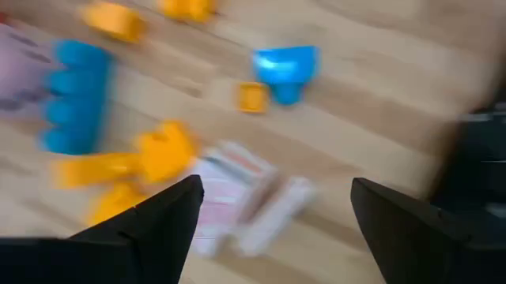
If this photo were printed as a transparency, would the pink die located at (27, 64) appear on the right or left when viewed face-up? left
To grab the yellow block located at (83, 170), should the operator jog the gripper to the right or left, as seen in the camera image? left
